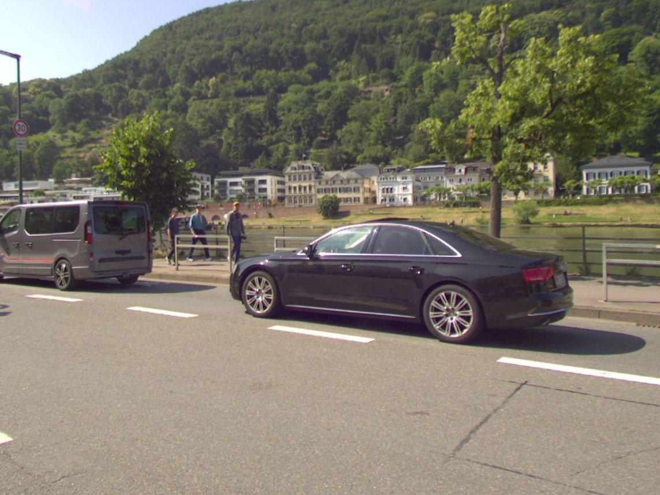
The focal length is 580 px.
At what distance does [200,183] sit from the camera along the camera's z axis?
19333 mm

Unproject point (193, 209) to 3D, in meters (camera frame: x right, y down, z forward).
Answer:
(-4.22, -1.12, 17.35)

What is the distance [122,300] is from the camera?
35.6ft

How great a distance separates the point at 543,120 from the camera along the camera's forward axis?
11.7 meters

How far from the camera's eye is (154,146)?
18.6 meters

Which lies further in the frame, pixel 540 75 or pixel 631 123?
pixel 631 123

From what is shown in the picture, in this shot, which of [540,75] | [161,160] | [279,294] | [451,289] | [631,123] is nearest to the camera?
[451,289]

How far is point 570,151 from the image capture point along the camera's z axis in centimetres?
1208

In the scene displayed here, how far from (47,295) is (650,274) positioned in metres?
12.5

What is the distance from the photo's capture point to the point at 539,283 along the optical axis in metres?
6.85

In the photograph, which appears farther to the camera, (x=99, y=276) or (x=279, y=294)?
(x=99, y=276)

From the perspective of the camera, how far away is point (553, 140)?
464 inches

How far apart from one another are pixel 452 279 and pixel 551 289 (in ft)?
3.65

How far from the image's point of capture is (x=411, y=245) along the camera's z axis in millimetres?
8808

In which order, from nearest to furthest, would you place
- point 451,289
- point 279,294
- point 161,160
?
1. point 451,289
2. point 279,294
3. point 161,160

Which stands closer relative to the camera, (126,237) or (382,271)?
(382,271)

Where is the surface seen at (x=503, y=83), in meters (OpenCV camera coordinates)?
(3.61, -3.35, 12.33)

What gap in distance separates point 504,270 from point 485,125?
645 cm

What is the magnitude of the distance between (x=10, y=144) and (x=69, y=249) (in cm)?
1013

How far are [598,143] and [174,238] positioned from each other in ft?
36.4

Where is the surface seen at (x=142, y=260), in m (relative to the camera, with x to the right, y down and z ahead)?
(-4.10, 0.28, 12.30)

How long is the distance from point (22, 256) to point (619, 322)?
466 inches

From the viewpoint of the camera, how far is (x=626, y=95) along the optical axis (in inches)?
455
